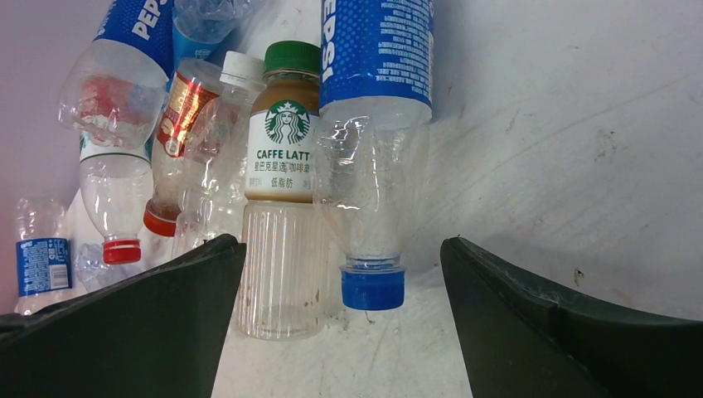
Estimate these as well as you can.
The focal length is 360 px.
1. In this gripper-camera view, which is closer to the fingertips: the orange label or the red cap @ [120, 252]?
the orange label
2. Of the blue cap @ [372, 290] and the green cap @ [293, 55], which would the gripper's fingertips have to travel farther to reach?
the green cap
